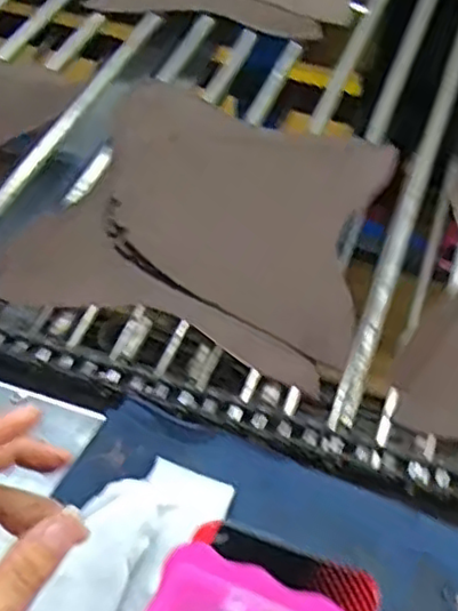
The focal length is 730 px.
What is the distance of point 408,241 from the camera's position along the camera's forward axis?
0.64 meters

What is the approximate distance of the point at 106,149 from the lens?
27.63 inches

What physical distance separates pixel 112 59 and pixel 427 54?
1.123 ft

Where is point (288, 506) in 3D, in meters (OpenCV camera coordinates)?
(0.037, 0.124, 0.445)

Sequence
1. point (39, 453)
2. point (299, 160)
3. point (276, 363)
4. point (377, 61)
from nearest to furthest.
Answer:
1. point (39, 453)
2. point (276, 363)
3. point (299, 160)
4. point (377, 61)

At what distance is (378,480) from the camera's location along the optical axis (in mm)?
496

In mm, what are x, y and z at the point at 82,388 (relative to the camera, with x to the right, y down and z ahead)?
(-107, 61, 539)

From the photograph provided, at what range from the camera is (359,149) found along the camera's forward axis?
2.269 ft

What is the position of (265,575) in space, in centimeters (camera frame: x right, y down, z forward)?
(1.6, 11.5, 30.7)

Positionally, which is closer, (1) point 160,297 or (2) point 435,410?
(2) point 435,410

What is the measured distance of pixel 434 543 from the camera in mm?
439

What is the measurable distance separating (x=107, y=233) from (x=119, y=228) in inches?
0.42

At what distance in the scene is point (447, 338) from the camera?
0.55 meters

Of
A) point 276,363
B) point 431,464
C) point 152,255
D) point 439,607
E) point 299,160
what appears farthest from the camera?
point 299,160

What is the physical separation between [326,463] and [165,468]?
0.12m

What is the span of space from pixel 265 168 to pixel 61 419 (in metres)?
0.31

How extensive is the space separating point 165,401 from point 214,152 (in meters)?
0.26

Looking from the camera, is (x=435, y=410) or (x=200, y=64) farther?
(x=200, y=64)

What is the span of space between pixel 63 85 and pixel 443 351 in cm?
48.1

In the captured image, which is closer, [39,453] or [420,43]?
[39,453]

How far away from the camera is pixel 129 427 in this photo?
0.48 m

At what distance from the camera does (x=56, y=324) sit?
57.2 cm

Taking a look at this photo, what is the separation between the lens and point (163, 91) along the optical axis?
74.6cm
